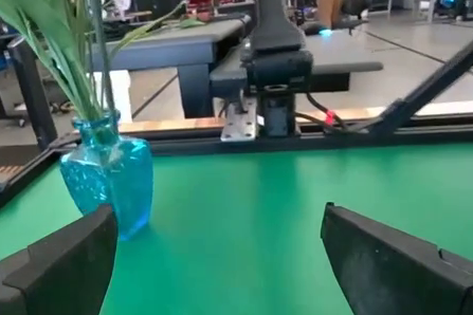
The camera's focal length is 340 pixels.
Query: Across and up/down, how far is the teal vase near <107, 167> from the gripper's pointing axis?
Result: left by 3.3 inches / down by 2.2 inches
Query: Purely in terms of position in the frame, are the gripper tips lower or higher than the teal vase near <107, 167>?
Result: lower
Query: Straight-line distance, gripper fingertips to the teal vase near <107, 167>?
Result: 8.3 inches
